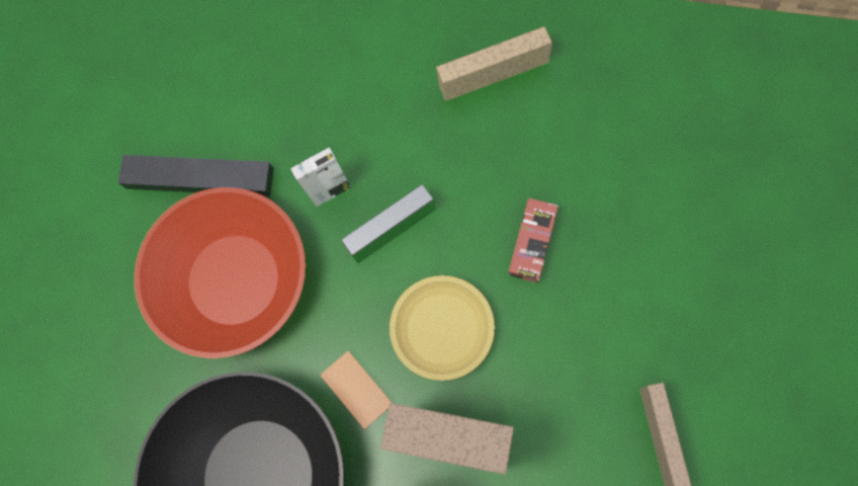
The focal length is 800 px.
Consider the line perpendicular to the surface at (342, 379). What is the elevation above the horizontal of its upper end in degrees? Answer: 90
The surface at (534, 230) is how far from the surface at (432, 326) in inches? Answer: 5
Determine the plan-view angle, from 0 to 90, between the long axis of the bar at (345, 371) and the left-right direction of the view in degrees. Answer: 49
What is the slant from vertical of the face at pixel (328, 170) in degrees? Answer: 0
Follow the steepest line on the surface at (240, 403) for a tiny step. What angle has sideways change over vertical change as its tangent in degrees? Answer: 45
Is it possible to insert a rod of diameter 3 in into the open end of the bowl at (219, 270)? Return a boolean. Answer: True
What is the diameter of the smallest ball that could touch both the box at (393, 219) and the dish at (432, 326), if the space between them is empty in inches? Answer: 2
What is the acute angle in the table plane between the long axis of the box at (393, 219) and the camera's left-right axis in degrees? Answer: 35
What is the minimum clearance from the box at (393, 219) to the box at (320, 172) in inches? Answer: 2
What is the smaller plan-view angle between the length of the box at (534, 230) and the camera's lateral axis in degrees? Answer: 74
